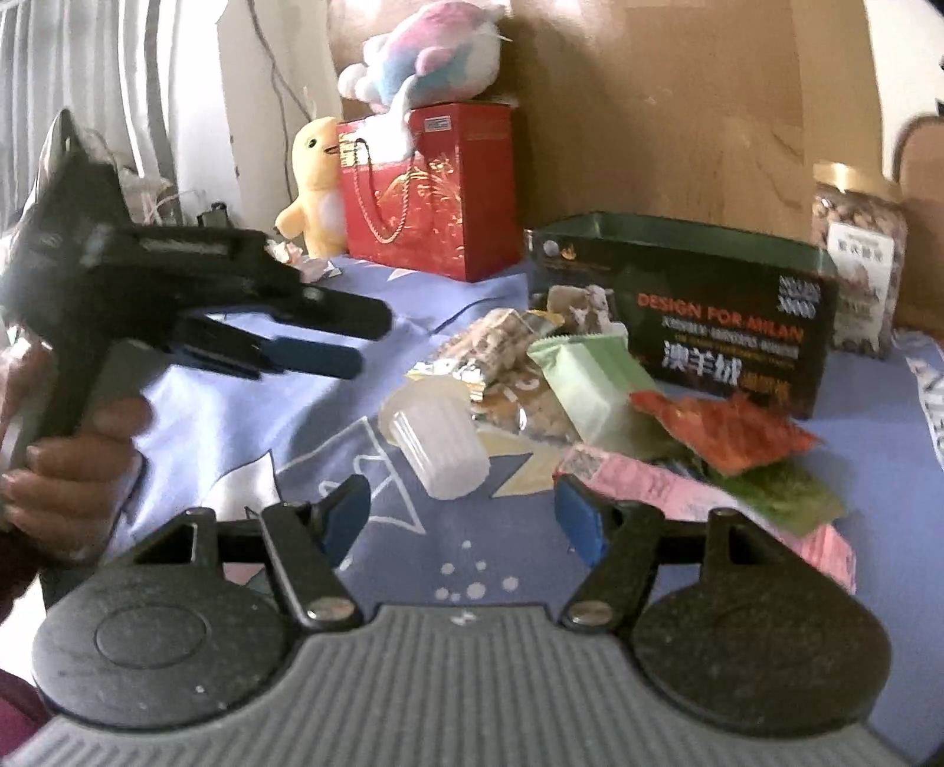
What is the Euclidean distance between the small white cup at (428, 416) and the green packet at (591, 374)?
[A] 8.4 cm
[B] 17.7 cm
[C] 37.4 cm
A
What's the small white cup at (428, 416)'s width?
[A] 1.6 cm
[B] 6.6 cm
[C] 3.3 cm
C
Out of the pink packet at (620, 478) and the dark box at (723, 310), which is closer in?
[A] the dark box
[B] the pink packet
B
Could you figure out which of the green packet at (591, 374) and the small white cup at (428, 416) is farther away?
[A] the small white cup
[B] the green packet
B
